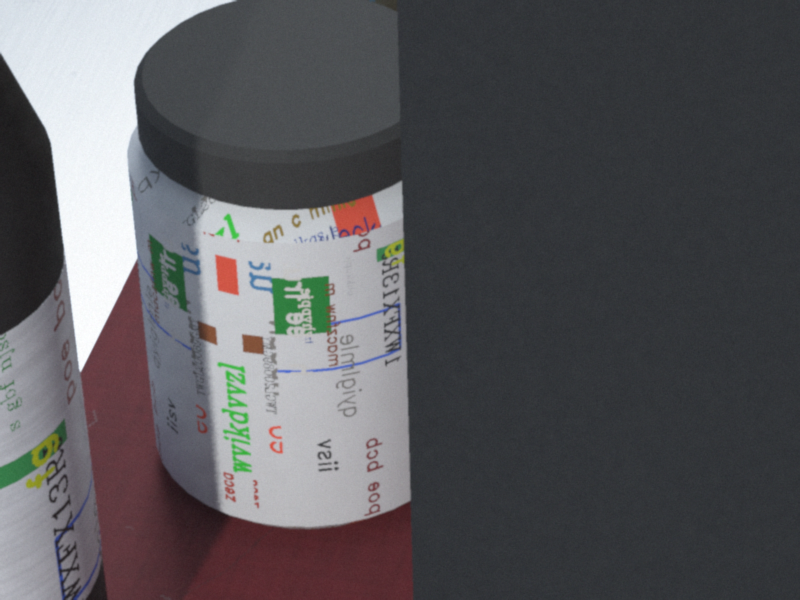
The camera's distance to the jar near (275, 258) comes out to 54.2 centimetres.
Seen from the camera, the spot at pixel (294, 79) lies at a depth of 55.3 centimetres.
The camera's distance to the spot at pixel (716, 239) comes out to 28.1 centimetres.
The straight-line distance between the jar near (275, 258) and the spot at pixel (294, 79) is 4.0 centimetres.
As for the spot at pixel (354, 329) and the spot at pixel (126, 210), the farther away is the spot at pixel (126, 210).
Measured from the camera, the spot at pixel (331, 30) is 56.9 centimetres away.
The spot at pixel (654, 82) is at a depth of 28.6 centimetres.
